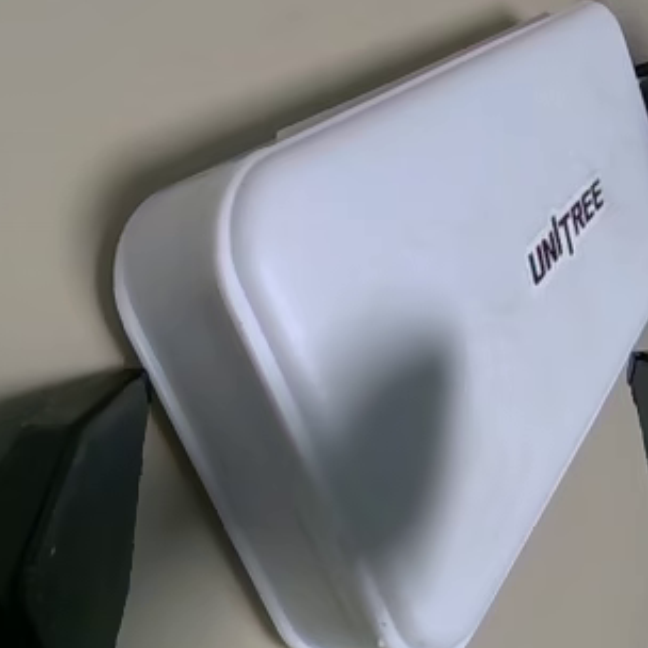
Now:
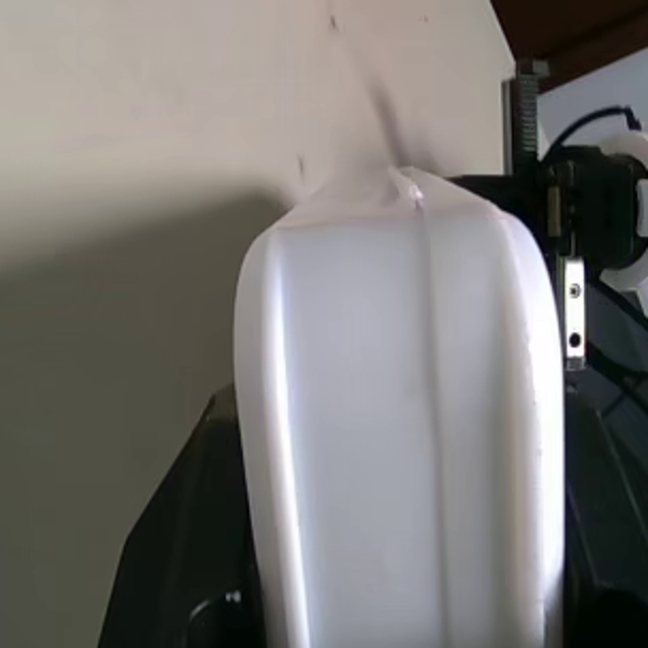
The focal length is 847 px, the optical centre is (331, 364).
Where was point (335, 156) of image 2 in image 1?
hidden
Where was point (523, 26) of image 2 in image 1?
out of view
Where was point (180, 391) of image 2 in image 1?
hidden
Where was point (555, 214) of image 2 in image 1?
out of view
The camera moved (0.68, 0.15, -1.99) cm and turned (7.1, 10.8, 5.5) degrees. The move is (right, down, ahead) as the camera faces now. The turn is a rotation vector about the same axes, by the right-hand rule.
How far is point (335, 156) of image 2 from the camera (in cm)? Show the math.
Match in image 1: hidden, so can't triangulate
Depth by eye: about 33.5 cm
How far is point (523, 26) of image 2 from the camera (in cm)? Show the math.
Match in image 1: out of view, so can't triangulate
Depth by eye: about 233.3 cm
